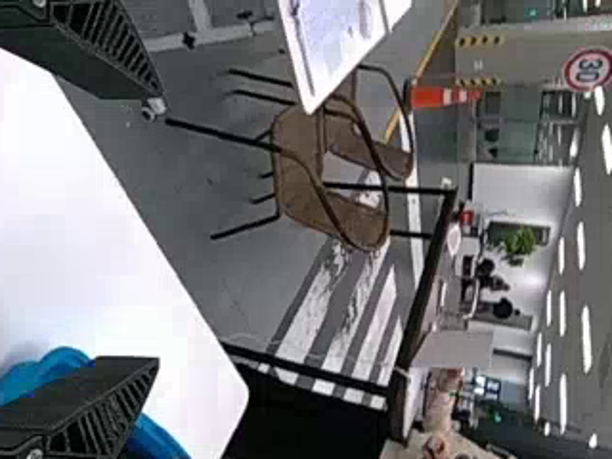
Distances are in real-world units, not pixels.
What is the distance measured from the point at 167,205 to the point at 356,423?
1144 millimetres

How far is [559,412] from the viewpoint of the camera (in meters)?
7.065

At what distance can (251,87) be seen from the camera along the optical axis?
6.719 feet

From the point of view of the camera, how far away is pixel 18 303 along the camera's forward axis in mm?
431

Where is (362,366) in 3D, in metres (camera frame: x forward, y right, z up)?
(4.063, 0.557, -1.349)

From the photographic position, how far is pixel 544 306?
8719 mm

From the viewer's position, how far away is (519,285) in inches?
349.93

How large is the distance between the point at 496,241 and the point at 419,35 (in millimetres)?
5637

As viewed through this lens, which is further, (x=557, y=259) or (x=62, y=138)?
(x=557, y=259)

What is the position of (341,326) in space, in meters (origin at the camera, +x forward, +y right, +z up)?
(3.391, 0.292, -0.793)

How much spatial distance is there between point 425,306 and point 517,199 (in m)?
9.159

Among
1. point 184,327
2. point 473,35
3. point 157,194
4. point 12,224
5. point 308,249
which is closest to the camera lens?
point 12,224

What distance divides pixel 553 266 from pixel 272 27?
951.0 cm

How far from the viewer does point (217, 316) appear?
6.461 feet

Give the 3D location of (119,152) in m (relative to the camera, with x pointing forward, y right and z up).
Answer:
(1.410, -0.628, 0.262)

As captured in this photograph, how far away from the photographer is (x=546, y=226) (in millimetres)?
9243

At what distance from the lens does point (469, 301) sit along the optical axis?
849.0cm

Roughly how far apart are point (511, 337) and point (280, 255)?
26.747 feet

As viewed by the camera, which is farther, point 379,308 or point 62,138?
point 379,308

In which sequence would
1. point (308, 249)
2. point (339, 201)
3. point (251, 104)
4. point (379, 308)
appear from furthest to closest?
1. point (379, 308)
2. point (308, 249)
3. point (251, 104)
4. point (339, 201)

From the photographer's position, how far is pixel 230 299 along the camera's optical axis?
6.760 feet

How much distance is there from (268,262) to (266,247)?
0.305 feet

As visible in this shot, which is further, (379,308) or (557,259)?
(557,259)
